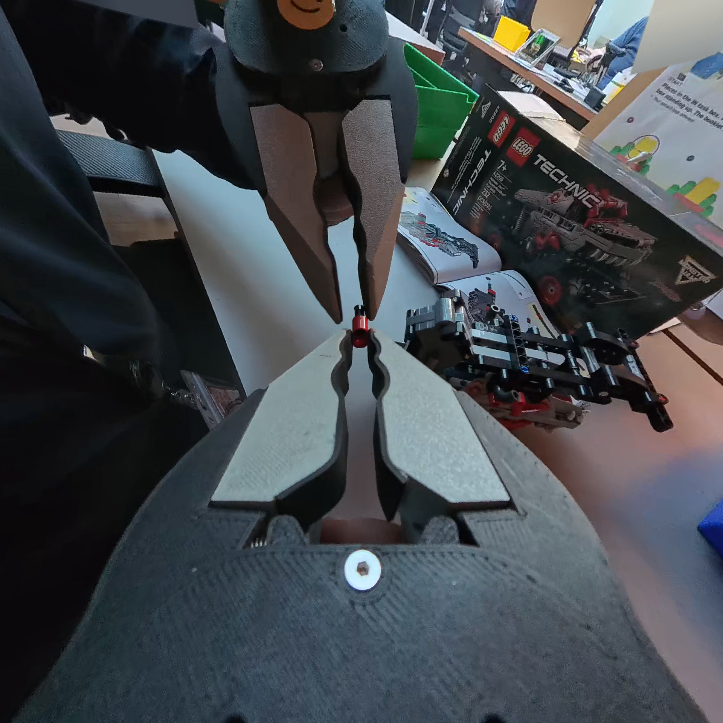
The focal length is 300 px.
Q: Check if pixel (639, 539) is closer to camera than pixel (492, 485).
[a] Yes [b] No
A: [b] No
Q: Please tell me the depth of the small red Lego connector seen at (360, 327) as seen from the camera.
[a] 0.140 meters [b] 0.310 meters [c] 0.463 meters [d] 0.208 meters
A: [a] 0.140 meters
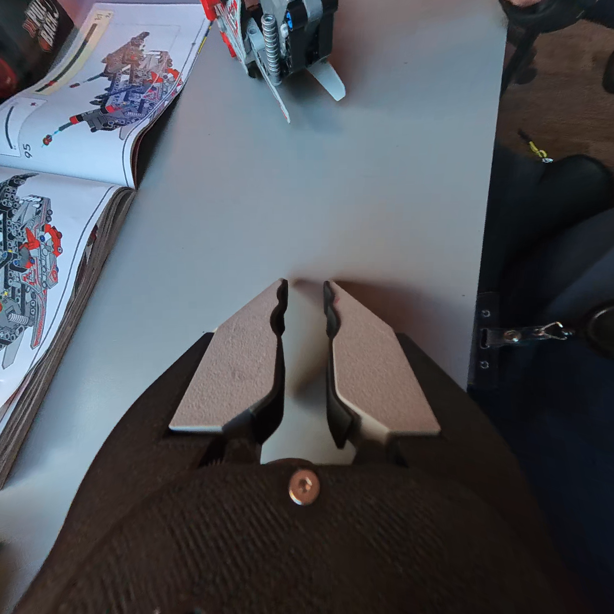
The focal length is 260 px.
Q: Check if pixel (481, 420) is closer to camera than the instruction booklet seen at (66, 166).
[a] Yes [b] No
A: [a] Yes
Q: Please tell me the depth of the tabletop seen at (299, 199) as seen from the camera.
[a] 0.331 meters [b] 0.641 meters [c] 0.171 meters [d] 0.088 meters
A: [c] 0.171 meters
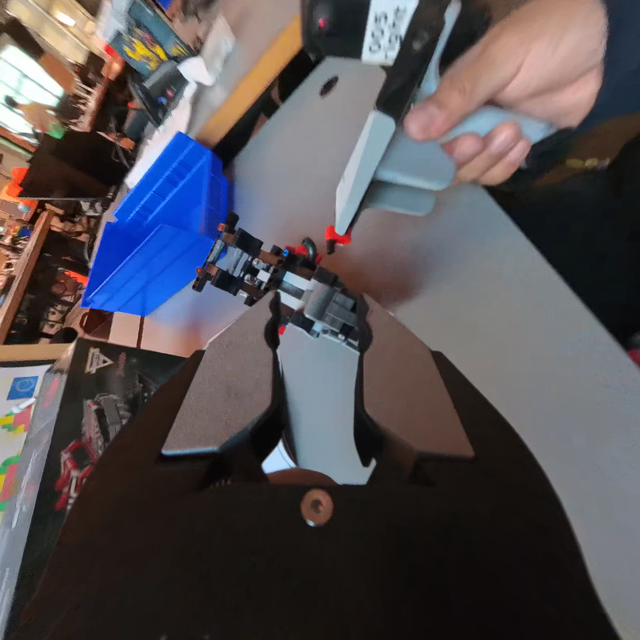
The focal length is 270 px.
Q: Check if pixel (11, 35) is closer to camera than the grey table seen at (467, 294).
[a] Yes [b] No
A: [b] No
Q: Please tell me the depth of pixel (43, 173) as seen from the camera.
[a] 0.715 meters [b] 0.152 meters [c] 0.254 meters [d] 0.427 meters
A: [a] 0.715 meters
